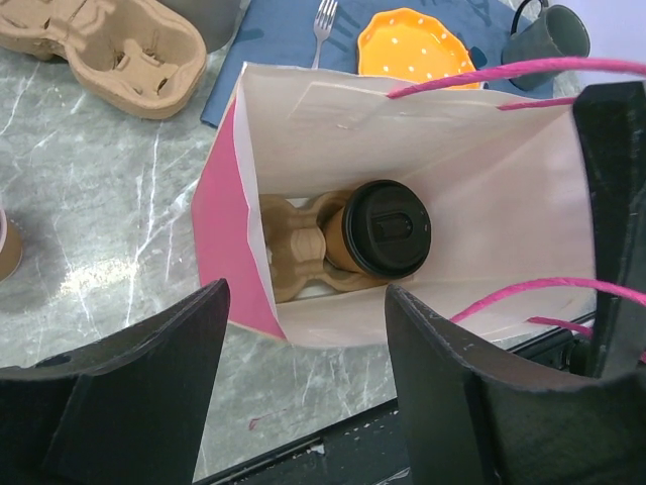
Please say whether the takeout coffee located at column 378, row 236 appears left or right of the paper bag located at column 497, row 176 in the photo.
left

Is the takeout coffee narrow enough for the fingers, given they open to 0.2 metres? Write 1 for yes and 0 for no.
1

